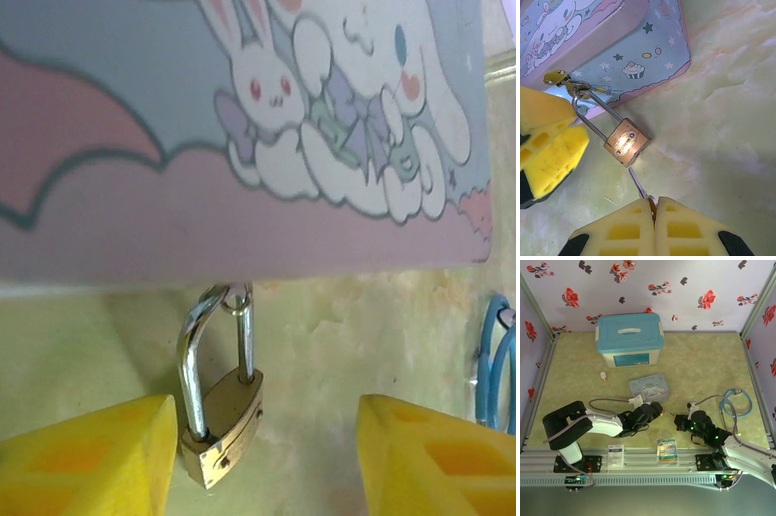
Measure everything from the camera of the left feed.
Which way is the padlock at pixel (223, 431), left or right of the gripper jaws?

left

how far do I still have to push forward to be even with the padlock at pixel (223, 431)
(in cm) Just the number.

0.9

